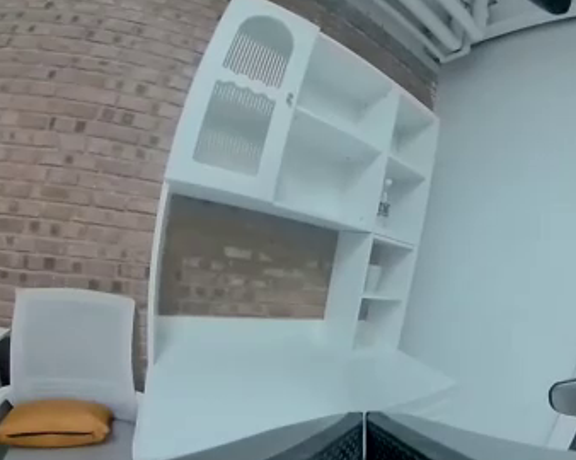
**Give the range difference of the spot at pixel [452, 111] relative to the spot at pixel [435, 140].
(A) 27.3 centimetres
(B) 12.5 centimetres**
A

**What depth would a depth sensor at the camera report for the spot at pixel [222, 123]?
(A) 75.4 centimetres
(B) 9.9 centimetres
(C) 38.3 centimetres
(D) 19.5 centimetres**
A

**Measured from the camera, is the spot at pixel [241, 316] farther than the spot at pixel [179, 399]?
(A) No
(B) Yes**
B

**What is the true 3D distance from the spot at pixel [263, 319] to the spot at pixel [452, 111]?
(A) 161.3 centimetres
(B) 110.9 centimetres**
A

